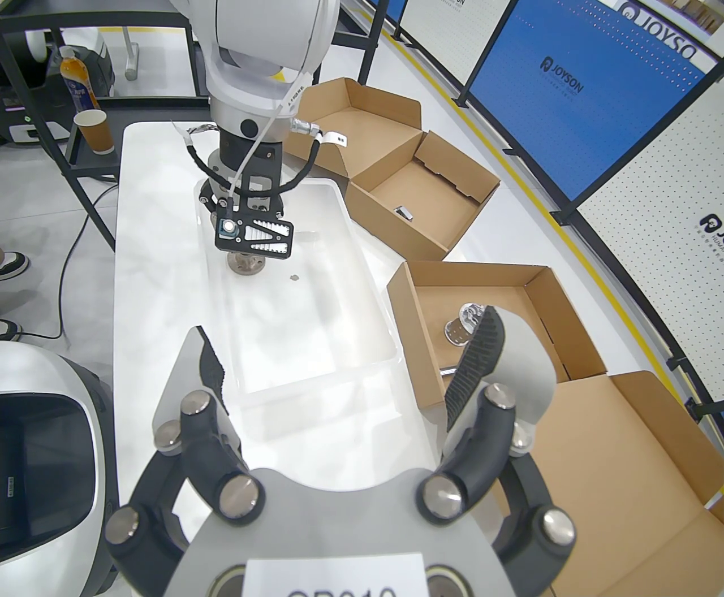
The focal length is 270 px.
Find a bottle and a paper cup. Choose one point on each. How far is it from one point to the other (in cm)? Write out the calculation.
Bottle: pixel (76, 77), depth ~ 64.2 cm
Paper cup: pixel (91, 123), depth ~ 64.5 cm
Offset across the image ~ 16.1 cm
Depth offset = 64.5 - 64.2 = 0.3 cm
Distance = sqrt(offset across the image**2 + depth offset**2) = sqrt(16.1**2 + 0.3**2) = 16.1 cm
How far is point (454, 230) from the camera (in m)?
0.572
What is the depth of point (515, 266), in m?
0.497
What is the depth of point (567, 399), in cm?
34.3
